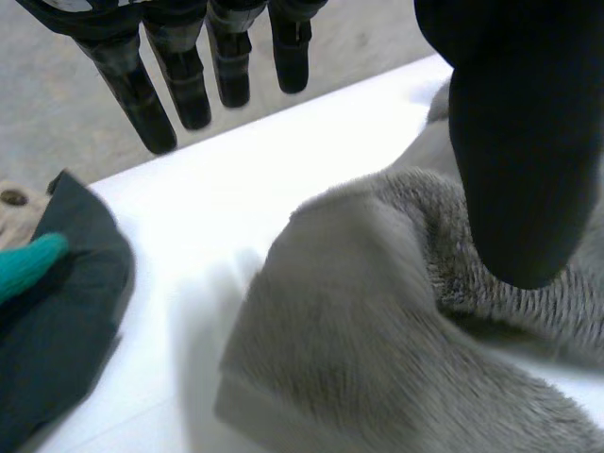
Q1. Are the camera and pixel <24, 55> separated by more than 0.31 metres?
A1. yes

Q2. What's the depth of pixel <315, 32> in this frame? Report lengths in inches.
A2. 26.3 inches

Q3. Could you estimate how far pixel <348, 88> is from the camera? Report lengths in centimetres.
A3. 71.2 centimetres

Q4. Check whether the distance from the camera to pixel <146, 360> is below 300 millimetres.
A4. yes

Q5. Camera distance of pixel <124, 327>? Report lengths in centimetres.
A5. 24.0 centimetres

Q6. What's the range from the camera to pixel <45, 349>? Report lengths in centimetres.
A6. 19.3 centimetres

